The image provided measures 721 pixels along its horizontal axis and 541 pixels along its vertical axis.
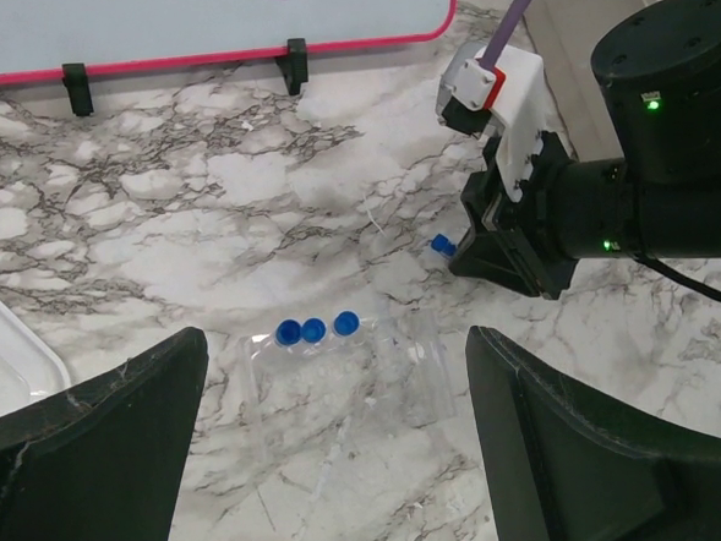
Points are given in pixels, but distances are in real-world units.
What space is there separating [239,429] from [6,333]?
0.15 meters

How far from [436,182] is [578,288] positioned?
153 mm

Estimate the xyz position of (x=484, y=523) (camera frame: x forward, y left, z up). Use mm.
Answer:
(373, -88, -179)

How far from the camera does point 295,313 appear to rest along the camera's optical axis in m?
0.37

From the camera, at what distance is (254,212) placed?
38.4cm

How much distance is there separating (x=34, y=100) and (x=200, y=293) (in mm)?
173

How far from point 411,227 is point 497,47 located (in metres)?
0.18

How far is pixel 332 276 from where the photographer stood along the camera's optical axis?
388 millimetres

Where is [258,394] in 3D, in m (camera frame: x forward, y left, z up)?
(0.351, 0.067, -0.082)

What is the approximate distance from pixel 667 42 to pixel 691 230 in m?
0.09

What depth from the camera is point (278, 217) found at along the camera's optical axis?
0.39 m

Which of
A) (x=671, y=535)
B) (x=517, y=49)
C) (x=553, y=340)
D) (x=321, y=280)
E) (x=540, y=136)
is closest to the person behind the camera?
(x=671, y=535)

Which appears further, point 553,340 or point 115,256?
point 553,340

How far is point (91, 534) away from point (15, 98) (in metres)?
0.37

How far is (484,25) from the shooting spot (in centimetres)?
50.3

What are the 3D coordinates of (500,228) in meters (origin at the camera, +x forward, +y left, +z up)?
(0.293, -0.077, 0.023)

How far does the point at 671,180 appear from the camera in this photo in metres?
0.24

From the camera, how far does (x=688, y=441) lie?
6.9 centimetres

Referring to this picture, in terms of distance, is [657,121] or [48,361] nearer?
[657,121]

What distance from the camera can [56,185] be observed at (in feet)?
1.14

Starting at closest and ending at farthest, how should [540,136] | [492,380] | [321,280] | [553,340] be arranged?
[492,380] < [540,136] < [321,280] < [553,340]

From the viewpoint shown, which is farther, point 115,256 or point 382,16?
point 382,16

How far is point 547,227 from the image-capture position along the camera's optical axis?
0.989ft
